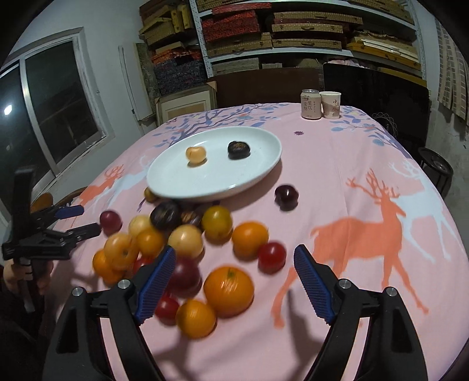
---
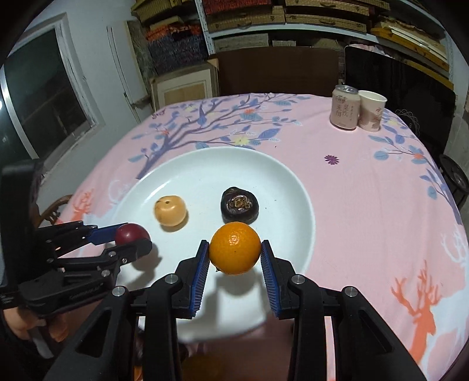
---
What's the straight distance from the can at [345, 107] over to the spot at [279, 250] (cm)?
31.8 cm
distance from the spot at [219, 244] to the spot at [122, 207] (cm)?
19.8 cm
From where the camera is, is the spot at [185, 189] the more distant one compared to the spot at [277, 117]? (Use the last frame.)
No
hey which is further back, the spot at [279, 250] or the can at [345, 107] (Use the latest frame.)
The can at [345, 107]
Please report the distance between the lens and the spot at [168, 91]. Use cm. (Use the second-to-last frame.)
148.8 cm
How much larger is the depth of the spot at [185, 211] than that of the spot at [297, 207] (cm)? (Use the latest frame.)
2.8 cm
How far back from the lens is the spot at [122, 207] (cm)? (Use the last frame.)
22.7 cm
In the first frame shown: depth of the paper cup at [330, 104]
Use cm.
43.8 cm
